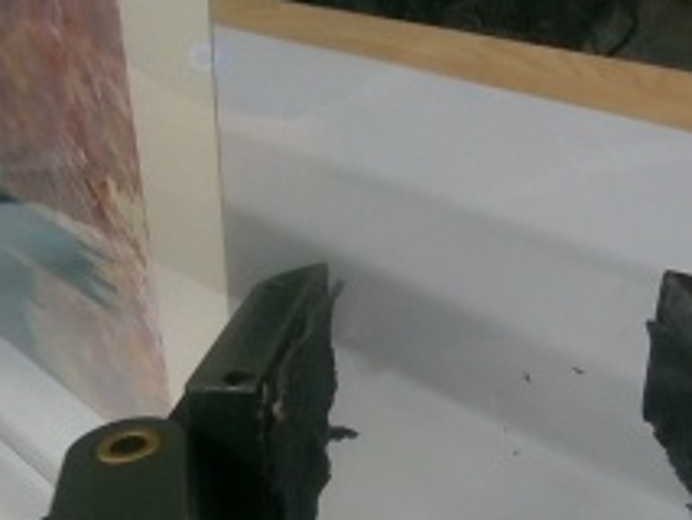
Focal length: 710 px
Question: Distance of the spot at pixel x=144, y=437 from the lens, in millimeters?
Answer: ~71mm

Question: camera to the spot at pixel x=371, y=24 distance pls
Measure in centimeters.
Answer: ~7.4cm

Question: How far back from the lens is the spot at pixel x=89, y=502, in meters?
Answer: ~0.062m

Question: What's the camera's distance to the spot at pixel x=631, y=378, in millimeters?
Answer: ~70mm

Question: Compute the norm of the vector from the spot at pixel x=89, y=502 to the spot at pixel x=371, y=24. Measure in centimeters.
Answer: ~5.3cm

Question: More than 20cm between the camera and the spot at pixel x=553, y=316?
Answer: no

